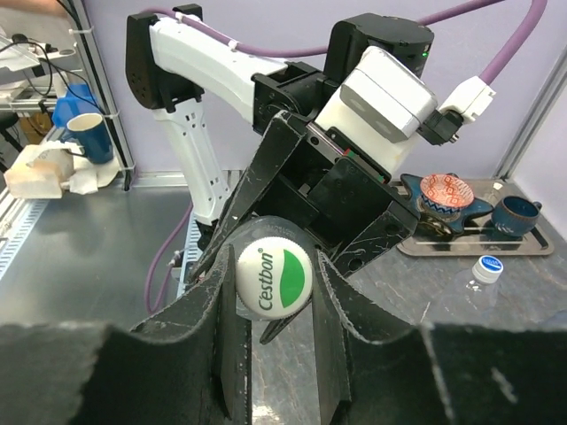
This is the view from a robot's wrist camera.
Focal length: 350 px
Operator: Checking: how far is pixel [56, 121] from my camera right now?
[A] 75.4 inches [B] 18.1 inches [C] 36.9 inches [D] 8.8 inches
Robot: C
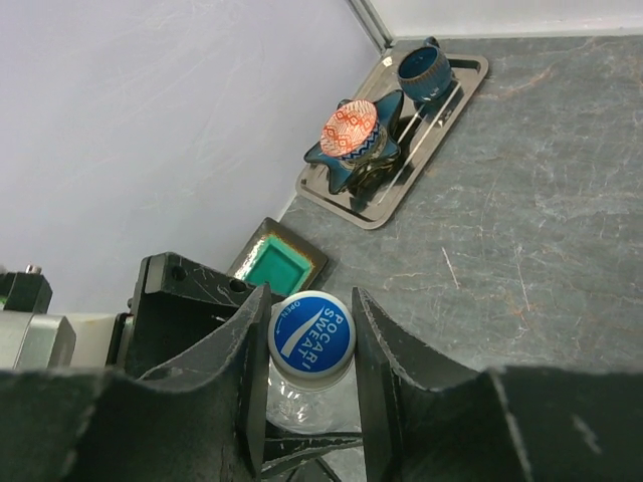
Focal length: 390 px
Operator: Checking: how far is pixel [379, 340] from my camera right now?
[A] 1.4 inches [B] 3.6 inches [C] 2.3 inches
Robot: B
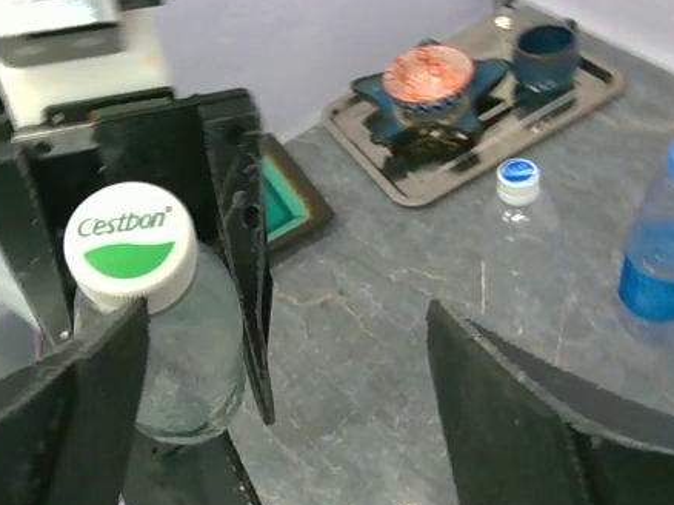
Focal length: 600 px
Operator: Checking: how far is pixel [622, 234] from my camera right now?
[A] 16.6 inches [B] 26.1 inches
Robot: B
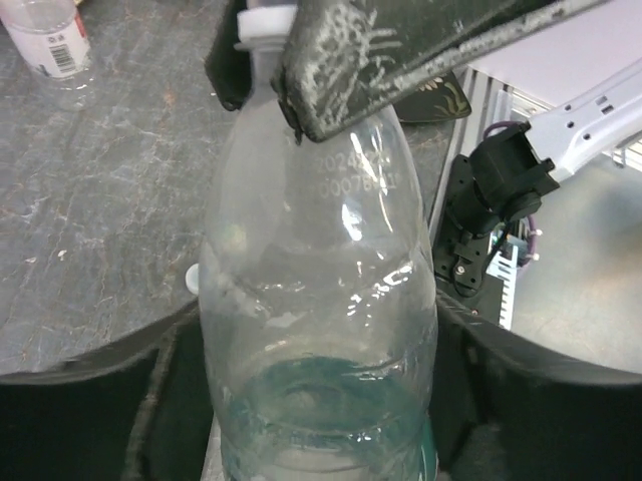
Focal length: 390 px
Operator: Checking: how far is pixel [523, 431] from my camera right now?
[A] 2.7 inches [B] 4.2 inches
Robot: A
